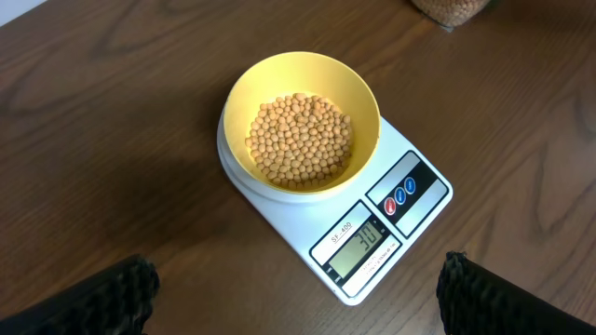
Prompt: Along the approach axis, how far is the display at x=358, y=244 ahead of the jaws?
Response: 5.5 in

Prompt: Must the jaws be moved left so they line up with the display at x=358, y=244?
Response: no

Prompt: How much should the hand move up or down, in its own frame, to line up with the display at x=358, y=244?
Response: down 4.1 in

